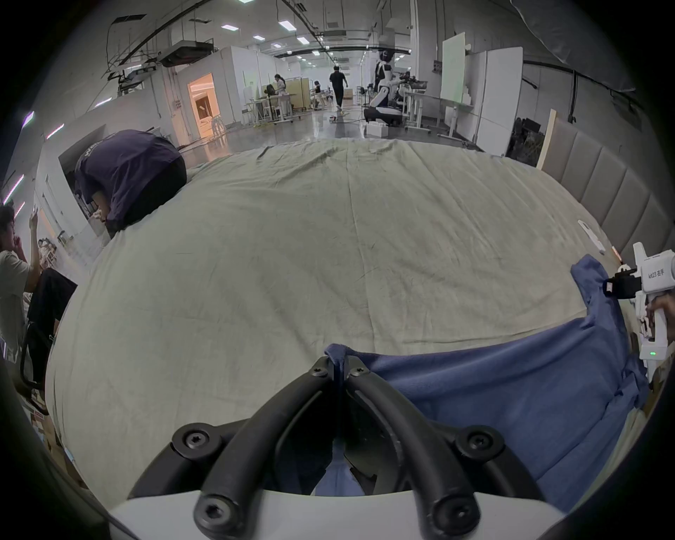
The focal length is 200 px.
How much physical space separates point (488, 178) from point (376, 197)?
40.3 cm

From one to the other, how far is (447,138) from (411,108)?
4.063 ft

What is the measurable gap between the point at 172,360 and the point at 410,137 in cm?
338.6

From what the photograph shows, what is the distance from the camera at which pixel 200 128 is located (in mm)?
4321

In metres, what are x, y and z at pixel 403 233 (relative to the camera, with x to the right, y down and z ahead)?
(0.097, -0.056, 0.282)

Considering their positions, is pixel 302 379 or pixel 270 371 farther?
pixel 270 371

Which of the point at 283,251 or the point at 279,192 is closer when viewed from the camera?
the point at 283,251

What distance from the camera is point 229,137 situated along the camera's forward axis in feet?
12.38

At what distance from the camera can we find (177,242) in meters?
0.31

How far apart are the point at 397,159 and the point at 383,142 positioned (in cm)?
19.3

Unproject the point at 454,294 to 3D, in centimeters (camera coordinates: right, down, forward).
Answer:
(13.8, 2.8, 21.0)

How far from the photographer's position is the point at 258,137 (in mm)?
3233

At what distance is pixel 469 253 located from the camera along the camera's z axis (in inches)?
9.86

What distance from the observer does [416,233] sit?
280mm

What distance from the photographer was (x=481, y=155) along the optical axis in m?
0.59

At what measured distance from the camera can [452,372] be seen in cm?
13.1

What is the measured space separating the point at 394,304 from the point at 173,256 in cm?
37.6

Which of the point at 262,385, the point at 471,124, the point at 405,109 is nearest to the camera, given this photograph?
the point at 262,385

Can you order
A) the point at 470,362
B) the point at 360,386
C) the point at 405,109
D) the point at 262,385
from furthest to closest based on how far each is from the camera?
1. the point at 405,109
2. the point at 262,385
3. the point at 470,362
4. the point at 360,386

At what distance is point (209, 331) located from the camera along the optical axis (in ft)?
0.64

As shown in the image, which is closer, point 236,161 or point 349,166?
point 349,166

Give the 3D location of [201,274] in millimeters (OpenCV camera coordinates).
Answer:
(-201, 6, 252)

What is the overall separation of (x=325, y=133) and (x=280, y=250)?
338.9 centimetres
